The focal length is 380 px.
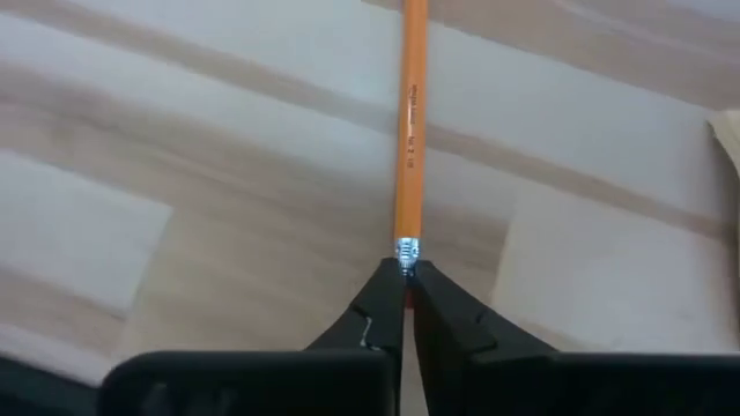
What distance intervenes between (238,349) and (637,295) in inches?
4.70

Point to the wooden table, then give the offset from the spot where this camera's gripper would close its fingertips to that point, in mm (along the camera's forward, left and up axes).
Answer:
[174,138], offset (5, 71, 41)

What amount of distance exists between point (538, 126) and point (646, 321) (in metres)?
0.068

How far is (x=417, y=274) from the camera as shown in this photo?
0.093m

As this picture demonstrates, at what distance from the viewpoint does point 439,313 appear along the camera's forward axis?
0.072 metres

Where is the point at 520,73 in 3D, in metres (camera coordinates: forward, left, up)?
(0.122, -0.049, 0.045)

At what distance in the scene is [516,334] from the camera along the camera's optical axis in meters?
0.064

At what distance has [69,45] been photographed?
0.386 ft

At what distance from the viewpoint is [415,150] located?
11.6 cm

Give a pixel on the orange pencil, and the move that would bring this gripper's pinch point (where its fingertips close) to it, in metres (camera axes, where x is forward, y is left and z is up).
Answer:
(409,127), offset (0.008, -0.002, 0.044)

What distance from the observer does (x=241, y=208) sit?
4.41 inches

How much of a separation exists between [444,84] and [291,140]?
0.052 m

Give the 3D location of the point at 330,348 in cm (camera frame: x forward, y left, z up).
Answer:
(5.8, 0.6, -2.1)

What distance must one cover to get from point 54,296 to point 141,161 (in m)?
0.045

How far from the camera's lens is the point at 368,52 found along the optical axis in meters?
0.121

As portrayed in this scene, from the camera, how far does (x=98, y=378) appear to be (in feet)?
0.339

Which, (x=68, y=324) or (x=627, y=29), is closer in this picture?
(x=68, y=324)
